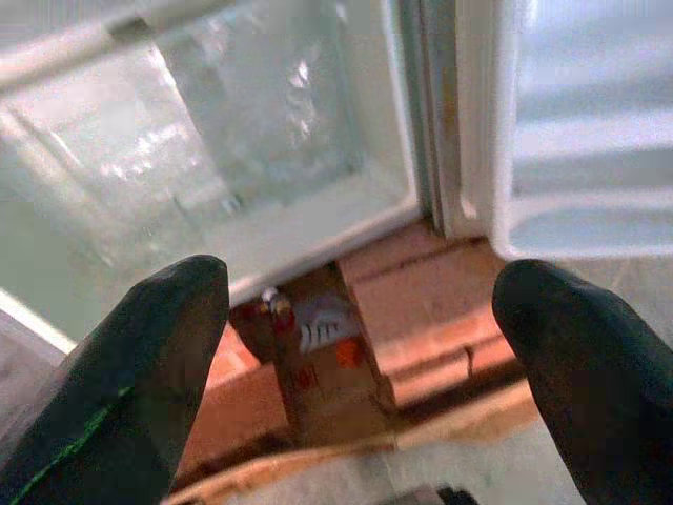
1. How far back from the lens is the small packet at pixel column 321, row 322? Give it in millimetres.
678 millimetres.
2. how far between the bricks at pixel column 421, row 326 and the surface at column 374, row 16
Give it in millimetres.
284 millimetres.
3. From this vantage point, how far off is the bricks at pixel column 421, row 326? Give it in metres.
0.43 metres.
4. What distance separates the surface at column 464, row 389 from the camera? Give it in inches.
20 inches.
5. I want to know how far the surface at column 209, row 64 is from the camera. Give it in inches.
16 inches.
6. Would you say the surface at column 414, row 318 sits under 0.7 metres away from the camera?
Yes.
